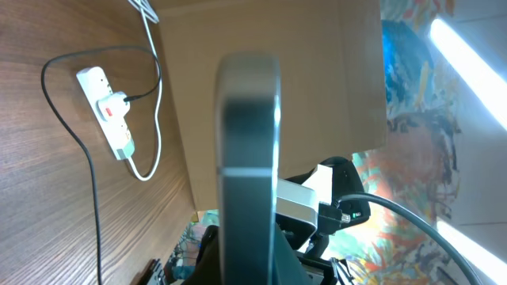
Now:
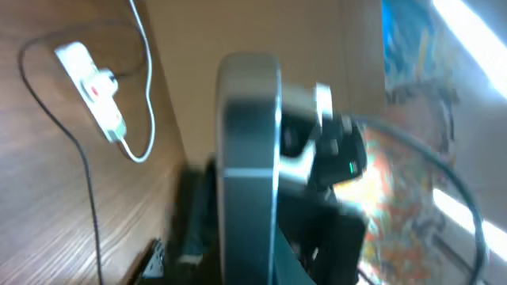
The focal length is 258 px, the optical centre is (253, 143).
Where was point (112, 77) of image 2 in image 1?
[126, 99]
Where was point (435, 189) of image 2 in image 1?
[439, 220]
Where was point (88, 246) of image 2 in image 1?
[89, 264]
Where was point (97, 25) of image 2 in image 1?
[115, 50]
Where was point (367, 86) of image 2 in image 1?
[368, 115]
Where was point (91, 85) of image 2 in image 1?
[106, 106]
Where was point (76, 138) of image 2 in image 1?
[87, 155]
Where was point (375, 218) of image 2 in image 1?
[377, 248]
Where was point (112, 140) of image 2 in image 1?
[120, 158]
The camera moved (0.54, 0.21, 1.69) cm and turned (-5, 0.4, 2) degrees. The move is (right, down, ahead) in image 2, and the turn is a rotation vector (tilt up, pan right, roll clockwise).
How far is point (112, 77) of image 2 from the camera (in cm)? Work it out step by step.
Match in image 1: (126, 99)
Lens distortion: small
With the camera's turn undone = (126, 99) rotated by (5, -0.4, -2) degrees = (120, 80)
Parallax in x = 120 − 112 = 8 px, too small to triangulate
Depth by eye ≈ 51.6 cm
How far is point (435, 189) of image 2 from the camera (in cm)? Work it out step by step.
Match in image 1: (439, 220)
Lens distortion: small
With the camera's turn undone = (439, 220) rotated by (5, -0.4, -2) degrees = (435, 189)
Parallax in x = 435 − 435 = 0 px, too small to triangulate
Depth by eye ≈ 232.0 cm
